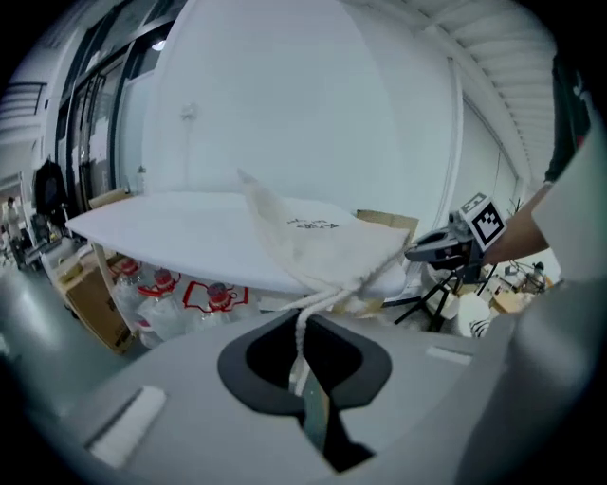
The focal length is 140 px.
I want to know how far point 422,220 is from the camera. 97 centimetres
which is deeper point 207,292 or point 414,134 point 414,134
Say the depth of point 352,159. 76 centimetres
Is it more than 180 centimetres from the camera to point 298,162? no
